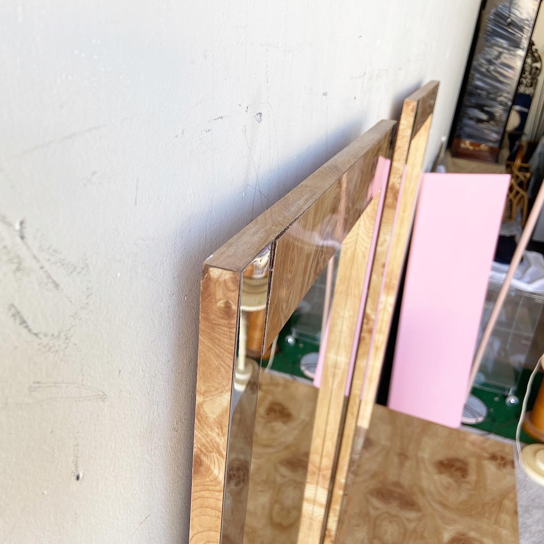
(1) Judging by the image, how wide do you think the pink laminate panel is, in meters?
Solution: Approx. 0.24 meters.
